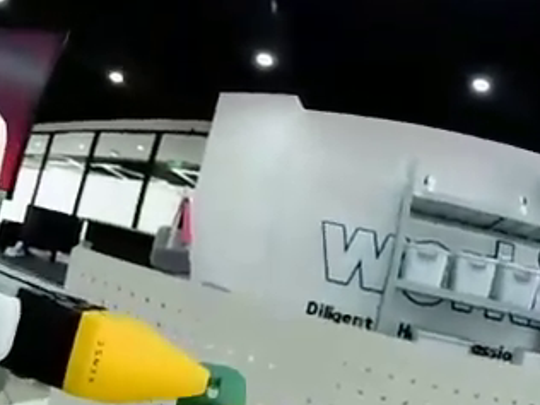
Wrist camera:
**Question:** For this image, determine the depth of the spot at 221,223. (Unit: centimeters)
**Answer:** 289.8 cm

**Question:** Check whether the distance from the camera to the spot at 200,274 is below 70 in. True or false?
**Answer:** False

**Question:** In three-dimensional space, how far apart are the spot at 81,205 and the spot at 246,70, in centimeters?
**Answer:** 279.3 cm

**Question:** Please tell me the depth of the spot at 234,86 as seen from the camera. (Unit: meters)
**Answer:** 3.475 m

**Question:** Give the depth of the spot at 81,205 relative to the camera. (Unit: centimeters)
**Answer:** 429.8 cm

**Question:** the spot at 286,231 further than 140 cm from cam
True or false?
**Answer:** True

